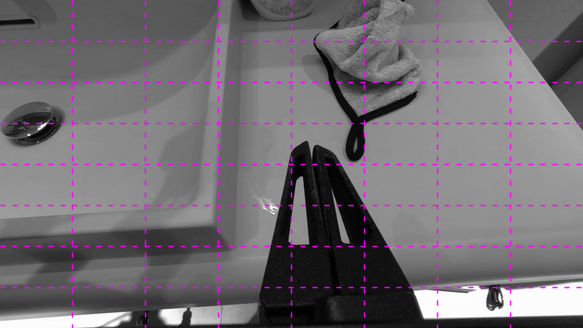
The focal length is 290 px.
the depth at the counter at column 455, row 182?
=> approximately 28.7 centimeters
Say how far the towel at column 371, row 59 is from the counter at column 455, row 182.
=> approximately 15.0 centimeters
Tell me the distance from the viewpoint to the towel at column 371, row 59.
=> approximately 30.5 centimeters
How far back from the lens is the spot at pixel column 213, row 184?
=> approximately 23.0 centimeters
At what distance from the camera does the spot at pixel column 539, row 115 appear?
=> approximately 32.2 centimeters
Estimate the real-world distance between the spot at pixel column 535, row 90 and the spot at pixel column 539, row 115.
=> approximately 3.8 centimeters
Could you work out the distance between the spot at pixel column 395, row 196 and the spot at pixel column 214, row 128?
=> approximately 18.0 centimeters
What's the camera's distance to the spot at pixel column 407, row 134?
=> approximately 31.8 centimeters
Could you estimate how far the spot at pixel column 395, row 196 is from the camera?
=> approximately 28.2 centimeters
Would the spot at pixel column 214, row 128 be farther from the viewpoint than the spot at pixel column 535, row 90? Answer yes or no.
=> no
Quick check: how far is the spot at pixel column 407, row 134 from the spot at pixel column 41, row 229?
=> approximately 34.1 centimeters
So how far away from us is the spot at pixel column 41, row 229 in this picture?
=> approximately 21.9 centimeters
